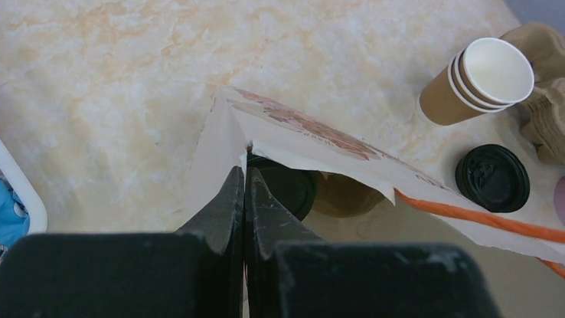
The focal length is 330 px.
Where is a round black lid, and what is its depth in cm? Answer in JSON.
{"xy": [491, 176], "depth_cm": 45.2}
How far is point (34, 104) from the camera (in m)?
0.44
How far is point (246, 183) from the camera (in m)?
0.13
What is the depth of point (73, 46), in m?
0.47
